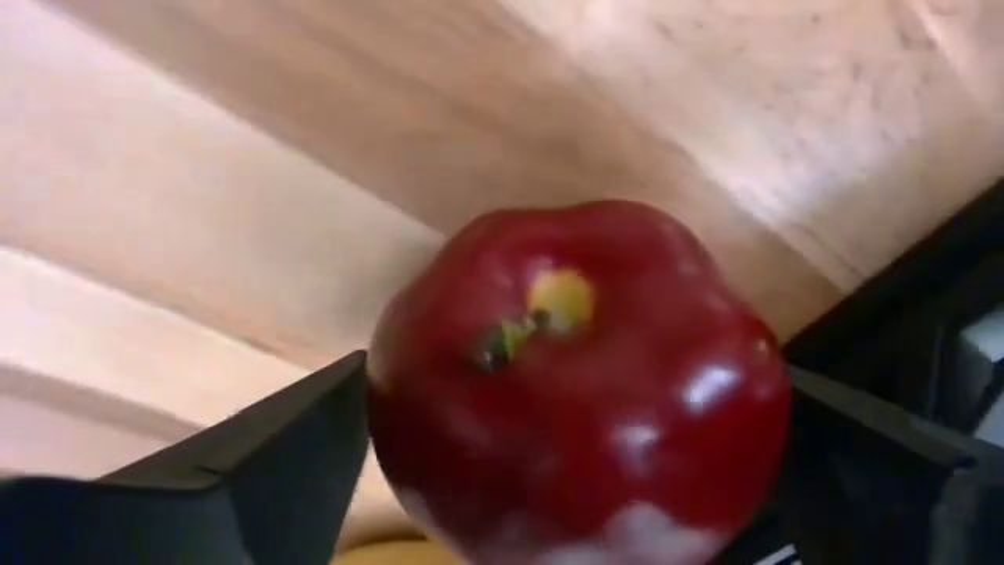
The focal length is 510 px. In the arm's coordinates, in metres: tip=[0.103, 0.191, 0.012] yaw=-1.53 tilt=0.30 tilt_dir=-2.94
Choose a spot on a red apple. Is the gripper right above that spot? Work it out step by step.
Red apple: pixel (584, 377)
Where the gripper would land: (550, 308)
Gap right in the image: about -0.002 m
Gap up in the image: about 0.028 m, after correcting for the viewing angle (in raw pixels, the point is below the landing spot)
Image right, in the arm's axes = (cos(yaw), sin(yaw)) = (cos(-1.53), sin(-1.53)) = (0.041, -0.999)
Image up, in the arm's axes = (-sin(yaw), cos(yaw)) = (0.999, 0.041)
Move = gap right * image right + gap up * image up = -0.002 * (0.041, -0.999) + 0.028 * (0.999, 0.041) = (0.028, 0.003) m
Target = tip + move = (0.103, 0.191) + (0.028, 0.003) = (0.131, 0.194) m
Length of the move = sqrt(0.028^2 + 0.003^2) = 0.028 m
Lined up (within 0.02 m)? 0.028 >= 0.02, so no
